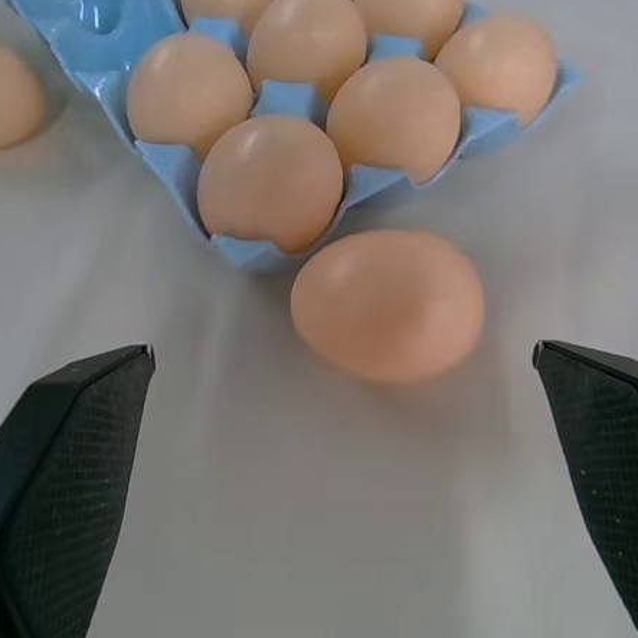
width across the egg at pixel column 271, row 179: 4cm
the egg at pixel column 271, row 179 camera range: 16cm
